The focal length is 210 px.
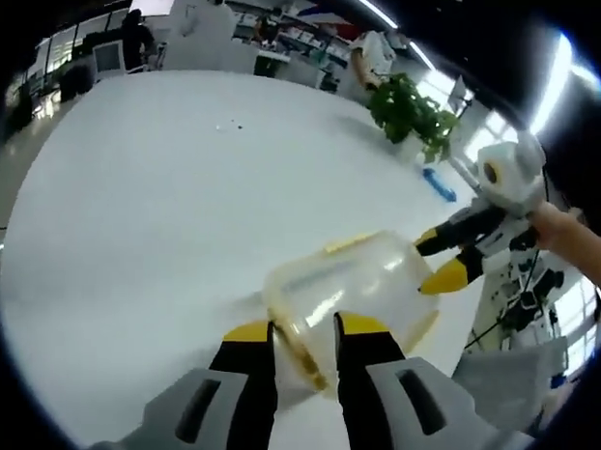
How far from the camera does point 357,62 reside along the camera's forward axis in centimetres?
101.0

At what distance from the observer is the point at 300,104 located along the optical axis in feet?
2.121

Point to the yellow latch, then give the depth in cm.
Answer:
(300, 351), 10.5 cm

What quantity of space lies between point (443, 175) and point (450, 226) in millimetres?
967

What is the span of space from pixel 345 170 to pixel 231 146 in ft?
0.780

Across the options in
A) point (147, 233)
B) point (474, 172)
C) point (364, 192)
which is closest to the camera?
point (147, 233)

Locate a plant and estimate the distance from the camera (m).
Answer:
[409,109], 0.510 m

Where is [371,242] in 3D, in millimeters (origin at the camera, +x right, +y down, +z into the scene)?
(75, 19, 207)

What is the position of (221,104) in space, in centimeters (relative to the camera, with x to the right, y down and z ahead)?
(-20.4, -30.8, 43.4)

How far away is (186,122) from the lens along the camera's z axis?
13.06 inches

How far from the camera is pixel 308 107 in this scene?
652 millimetres

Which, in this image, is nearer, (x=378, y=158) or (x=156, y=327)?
(x=156, y=327)

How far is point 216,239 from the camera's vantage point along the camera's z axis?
0.686ft

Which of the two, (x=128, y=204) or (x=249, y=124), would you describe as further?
(x=249, y=124)

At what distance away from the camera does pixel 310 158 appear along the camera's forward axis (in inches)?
15.58

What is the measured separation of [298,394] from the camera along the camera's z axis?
0.136 m

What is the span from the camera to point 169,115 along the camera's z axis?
12.94 inches

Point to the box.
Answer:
(351, 286)

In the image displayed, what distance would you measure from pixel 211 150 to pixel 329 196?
0.704ft

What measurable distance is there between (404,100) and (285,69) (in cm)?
217.4

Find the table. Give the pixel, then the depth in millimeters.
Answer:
[153,204], 200 millimeters
